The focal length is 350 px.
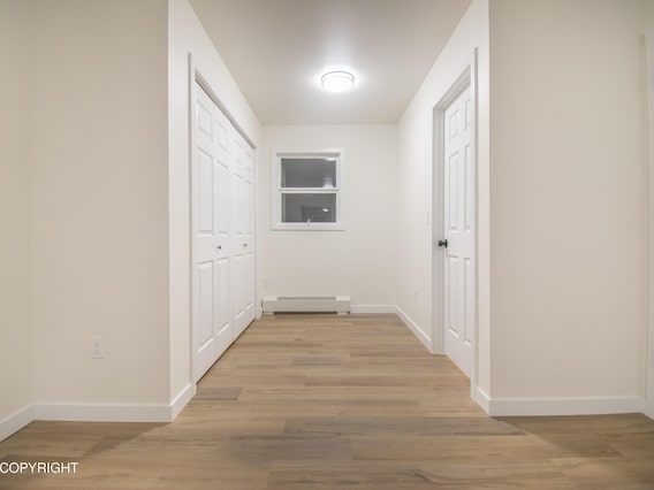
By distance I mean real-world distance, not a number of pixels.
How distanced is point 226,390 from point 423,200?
94.7 inches

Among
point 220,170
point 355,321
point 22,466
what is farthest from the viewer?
point 355,321

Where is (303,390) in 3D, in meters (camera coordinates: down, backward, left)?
(0.96, -2.29, 0.16)

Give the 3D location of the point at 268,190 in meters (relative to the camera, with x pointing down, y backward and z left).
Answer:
(-0.75, -4.76, 0.80)

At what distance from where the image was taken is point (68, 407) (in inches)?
74.3

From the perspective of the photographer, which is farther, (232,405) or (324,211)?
(324,211)

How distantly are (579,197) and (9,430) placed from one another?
3238 mm

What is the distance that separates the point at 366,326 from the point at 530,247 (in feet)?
7.82

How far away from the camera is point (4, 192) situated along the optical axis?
1.72m

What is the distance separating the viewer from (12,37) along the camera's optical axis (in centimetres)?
176

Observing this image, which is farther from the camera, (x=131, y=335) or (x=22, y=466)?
(x=131, y=335)

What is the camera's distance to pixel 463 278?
2.64m

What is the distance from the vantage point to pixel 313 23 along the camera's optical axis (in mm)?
2458

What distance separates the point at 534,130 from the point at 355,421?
73.9 inches

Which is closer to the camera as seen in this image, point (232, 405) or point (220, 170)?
point (232, 405)

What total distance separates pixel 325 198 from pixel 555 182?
3.23 metres

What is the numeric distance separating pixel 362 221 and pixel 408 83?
186 cm

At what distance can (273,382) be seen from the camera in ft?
7.96

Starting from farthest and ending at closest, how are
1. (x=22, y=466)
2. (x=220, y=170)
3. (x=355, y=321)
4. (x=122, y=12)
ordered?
(x=355, y=321)
(x=220, y=170)
(x=122, y=12)
(x=22, y=466)

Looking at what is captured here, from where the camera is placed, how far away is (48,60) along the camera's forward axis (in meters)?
1.88

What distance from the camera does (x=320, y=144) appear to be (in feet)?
15.6

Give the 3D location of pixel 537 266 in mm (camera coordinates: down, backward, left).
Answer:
(118, -1950, -1163)

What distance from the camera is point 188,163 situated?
2172mm
